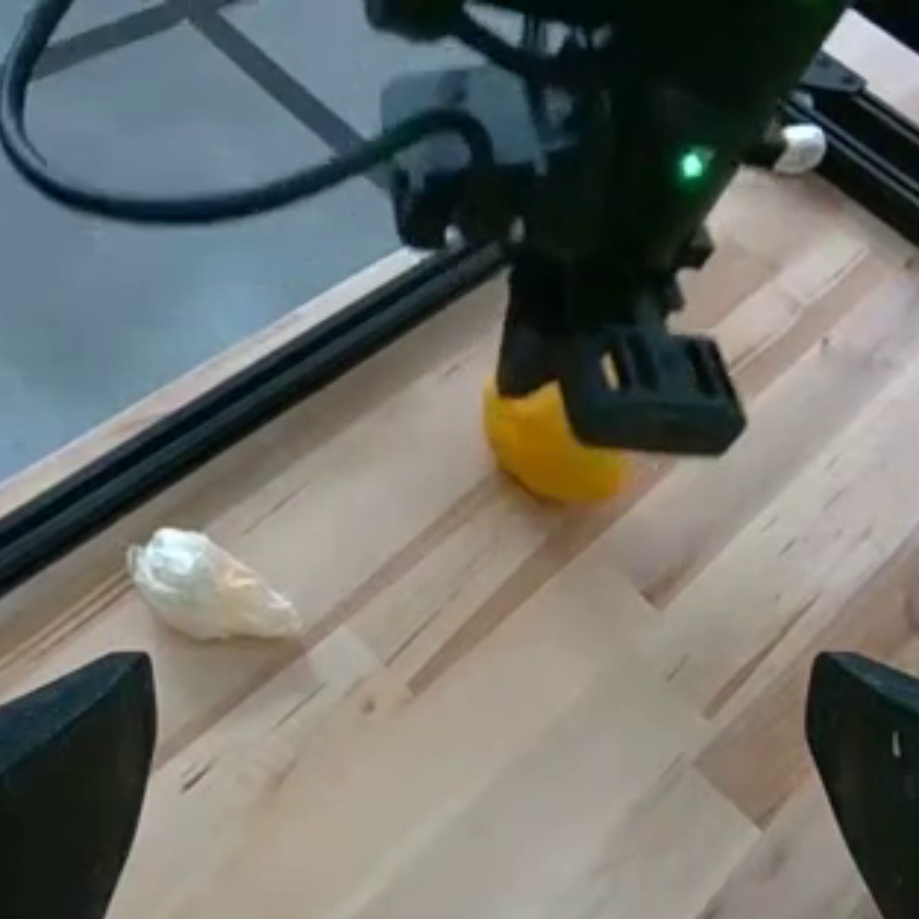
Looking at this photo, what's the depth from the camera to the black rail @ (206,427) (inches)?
16.5 inches
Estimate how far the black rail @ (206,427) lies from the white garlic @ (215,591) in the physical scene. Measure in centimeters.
9.0 centimeters
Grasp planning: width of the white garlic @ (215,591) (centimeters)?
3.6 centimeters
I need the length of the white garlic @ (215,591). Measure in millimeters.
61 millimeters
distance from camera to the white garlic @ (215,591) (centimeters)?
36.3 centimeters
